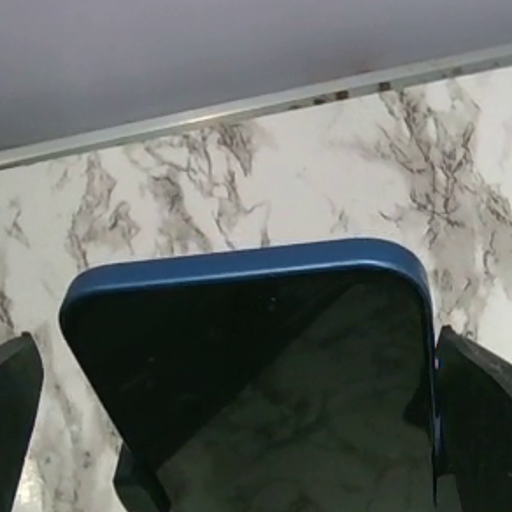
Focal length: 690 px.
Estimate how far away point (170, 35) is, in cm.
43.5
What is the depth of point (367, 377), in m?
0.136
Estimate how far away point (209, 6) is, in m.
0.421
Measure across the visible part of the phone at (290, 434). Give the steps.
Actual size ≈ 7.0 cm
Endpoints: (124, 451), (435, 420)
Apparent size = √((435 - 124)² + (451 - 420)²) = 313 px
